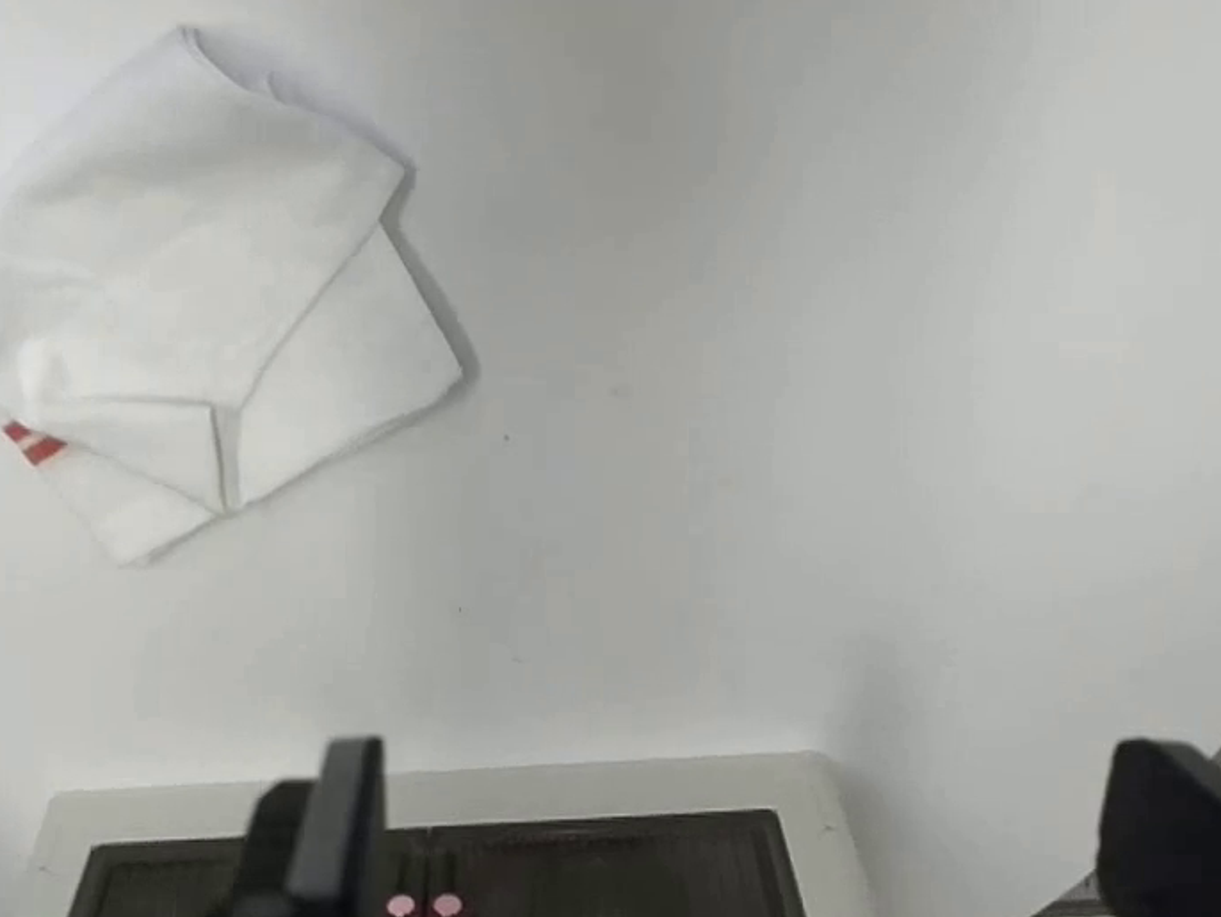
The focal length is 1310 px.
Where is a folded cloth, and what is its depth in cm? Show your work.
Location: (187, 267)
Opposite edges: (61, 121), (335, 456)
Span in pixels = sqrt((335 - 61)**2 + (456 - 121)**2) = 433 px
Physical span ~ 20.4 cm
Distance = focal length * physical span / span in pixels = 1310 * 20.4 / 433 = 61.7 cm
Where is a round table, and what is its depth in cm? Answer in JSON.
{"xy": [864, 358], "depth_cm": 66.2}
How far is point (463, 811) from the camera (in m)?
0.78
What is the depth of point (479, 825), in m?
0.76
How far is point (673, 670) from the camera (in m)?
0.78
